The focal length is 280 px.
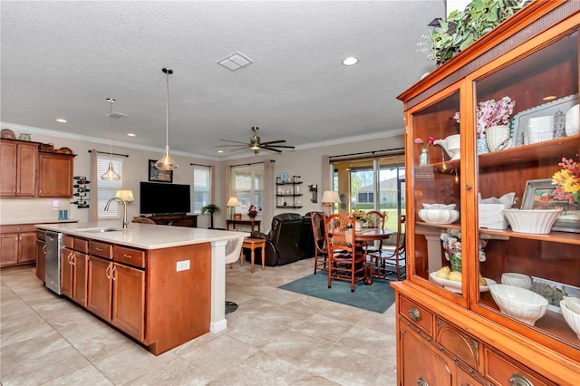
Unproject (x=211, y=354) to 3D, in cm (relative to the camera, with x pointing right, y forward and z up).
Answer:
(-65, 235, -134)

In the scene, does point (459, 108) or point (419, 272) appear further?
point (419, 272)

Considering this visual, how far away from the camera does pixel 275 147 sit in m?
6.63

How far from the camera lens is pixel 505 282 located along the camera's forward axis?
119cm

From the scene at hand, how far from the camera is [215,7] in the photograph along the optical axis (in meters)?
2.24

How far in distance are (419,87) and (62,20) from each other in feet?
9.54

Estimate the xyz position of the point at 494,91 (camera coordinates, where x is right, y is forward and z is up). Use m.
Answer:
(0.82, 1.13, 0.41)

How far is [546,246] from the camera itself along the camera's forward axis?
3.48 feet

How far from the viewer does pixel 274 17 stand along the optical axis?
7.75ft

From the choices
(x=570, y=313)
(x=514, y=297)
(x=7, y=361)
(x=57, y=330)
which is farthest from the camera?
(x=57, y=330)

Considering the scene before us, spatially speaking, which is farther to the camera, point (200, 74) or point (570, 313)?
point (200, 74)

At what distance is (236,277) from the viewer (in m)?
4.67

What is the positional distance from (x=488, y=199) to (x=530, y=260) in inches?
11.3

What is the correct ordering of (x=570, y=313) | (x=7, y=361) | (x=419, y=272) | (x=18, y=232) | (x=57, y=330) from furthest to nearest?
(x=18, y=232), (x=57, y=330), (x=7, y=361), (x=419, y=272), (x=570, y=313)

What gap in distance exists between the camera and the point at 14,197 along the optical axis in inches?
216

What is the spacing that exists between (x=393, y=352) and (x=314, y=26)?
2875mm

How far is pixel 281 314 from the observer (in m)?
3.18

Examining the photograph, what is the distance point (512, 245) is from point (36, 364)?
3284 mm

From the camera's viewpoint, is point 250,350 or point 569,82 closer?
point 569,82

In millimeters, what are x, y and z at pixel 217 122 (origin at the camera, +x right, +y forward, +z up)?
(-1405, 5508, 1370)

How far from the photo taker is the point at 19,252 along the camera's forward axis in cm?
534

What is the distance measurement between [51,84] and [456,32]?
4.60 metres

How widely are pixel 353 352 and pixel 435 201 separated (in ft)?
5.26
